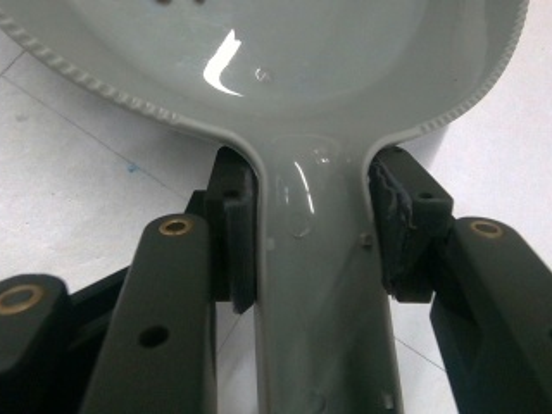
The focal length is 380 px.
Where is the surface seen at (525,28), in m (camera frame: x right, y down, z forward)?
(0.110, -0.079, 0.161)

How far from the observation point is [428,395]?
4.89 inches

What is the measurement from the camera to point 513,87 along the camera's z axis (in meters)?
0.15

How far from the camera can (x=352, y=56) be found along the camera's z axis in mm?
125

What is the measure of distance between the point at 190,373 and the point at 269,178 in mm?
54

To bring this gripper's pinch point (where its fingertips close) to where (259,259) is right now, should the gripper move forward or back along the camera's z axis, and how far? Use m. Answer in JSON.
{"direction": "back", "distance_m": 0.021}

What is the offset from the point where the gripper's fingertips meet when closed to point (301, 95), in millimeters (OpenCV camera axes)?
(1, -30, 10)

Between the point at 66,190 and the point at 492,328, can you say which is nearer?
the point at 492,328

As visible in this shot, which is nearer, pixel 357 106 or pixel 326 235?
pixel 326 235

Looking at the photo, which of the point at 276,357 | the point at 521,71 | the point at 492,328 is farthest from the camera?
the point at 521,71

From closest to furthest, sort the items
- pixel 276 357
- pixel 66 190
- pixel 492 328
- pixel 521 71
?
pixel 492 328 → pixel 276 357 → pixel 66 190 → pixel 521 71

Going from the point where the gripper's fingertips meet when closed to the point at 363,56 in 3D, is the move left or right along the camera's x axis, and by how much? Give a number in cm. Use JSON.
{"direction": "right", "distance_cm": 2.2}

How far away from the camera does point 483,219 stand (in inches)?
3.13

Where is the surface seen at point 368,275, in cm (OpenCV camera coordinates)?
(2.1, 1.6, 8.6)

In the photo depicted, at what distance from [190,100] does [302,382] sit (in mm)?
78

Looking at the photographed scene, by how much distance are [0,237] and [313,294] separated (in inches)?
3.23

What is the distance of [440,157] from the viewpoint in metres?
0.14

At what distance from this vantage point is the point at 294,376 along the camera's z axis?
0.255 feet

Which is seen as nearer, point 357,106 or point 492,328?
point 492,328

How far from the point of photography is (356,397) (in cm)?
7.3

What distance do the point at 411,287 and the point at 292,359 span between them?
3.1 centimetres

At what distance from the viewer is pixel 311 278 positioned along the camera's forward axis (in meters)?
0.09

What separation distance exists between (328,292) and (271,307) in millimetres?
13

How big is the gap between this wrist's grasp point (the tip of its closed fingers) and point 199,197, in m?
0.03

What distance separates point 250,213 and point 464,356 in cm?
4.9

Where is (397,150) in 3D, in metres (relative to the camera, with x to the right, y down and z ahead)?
(0.032, -0.015, 0.098)

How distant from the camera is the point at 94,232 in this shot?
10.4 cm
